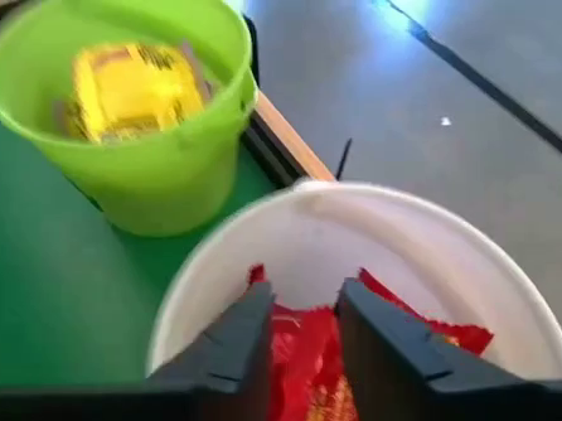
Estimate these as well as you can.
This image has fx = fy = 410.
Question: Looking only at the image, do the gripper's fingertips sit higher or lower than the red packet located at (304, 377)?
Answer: higher

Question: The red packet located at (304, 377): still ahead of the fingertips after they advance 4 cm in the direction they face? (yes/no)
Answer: no

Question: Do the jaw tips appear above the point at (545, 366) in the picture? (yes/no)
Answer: yes

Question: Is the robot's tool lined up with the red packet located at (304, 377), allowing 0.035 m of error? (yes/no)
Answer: no

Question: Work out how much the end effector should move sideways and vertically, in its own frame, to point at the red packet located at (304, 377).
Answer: right: 0.1 cm, down: 4.7 cm

